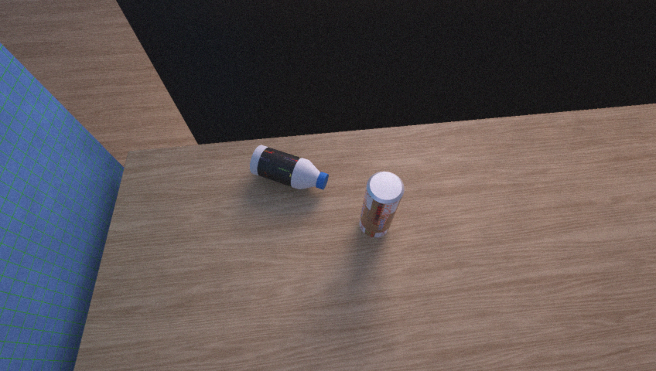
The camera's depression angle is 60°.
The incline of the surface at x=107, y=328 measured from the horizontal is 0°.
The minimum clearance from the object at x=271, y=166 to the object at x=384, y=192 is 80 mm.
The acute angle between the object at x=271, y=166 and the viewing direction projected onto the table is 69°.
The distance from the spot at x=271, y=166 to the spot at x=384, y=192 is 220 mm.
